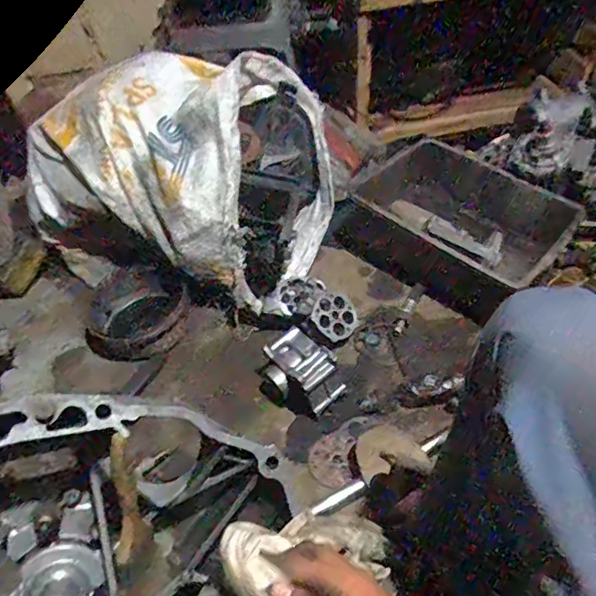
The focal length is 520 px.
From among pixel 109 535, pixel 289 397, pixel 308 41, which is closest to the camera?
pixel 109 535

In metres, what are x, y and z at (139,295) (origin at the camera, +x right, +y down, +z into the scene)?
(-0.300, -0.004, 0.989)

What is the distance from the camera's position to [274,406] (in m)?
0.86

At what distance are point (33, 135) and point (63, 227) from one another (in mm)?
185

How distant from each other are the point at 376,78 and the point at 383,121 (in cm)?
10.2

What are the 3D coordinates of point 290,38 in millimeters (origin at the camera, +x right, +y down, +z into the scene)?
(-16, -545, 1095)

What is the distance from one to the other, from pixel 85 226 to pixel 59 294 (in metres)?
0.16

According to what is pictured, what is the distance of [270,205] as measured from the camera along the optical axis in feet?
3.29

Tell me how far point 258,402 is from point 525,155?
694mm

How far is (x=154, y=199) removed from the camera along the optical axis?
90.3 centimetres

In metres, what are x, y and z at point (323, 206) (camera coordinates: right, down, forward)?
(0.050, -0.182, 1.044)

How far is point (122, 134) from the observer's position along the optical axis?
91.2 cm

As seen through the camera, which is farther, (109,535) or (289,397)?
(289,397)

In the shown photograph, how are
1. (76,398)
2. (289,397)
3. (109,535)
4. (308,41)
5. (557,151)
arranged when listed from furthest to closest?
(308,41), (557,151), (289,397), (109,535), (76,398)

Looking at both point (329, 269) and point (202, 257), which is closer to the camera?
point (202, 257)

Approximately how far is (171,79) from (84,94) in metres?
0.16

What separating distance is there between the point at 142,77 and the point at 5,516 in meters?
0.76

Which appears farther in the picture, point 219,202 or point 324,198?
point 324,198

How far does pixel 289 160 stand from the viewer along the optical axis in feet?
3.32

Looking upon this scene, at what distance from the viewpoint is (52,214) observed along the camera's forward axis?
3.392 ft

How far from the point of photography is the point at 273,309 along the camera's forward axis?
946 millimetres

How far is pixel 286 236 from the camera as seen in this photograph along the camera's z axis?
3.353 ft

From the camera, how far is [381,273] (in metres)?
1.05
